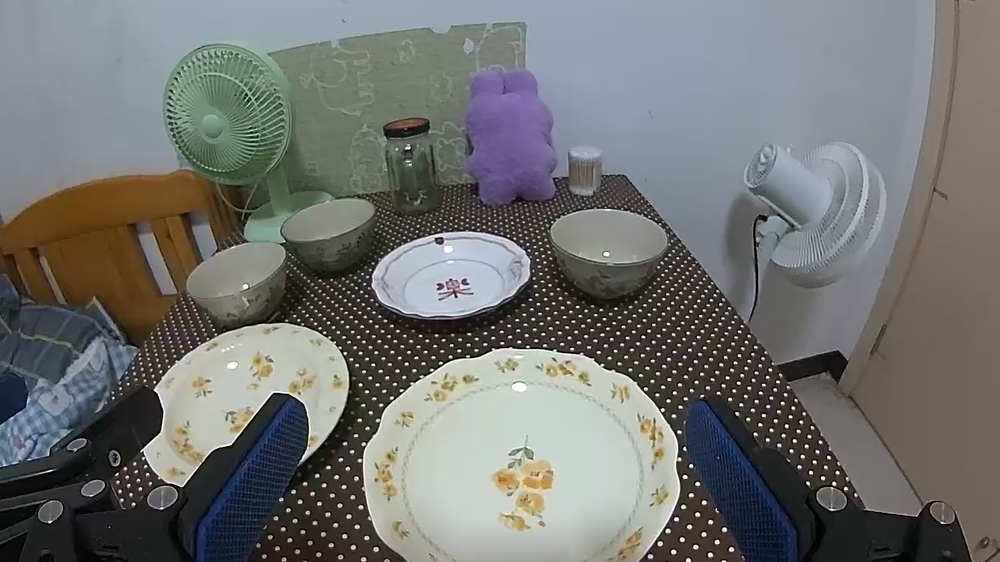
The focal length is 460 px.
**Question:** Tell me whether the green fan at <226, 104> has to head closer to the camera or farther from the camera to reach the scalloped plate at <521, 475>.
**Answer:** Closer

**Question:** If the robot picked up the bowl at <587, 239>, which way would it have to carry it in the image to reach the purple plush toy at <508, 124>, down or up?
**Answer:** Up

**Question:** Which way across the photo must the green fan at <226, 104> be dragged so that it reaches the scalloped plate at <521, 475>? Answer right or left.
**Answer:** Right

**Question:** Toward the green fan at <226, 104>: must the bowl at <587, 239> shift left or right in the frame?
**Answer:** Left

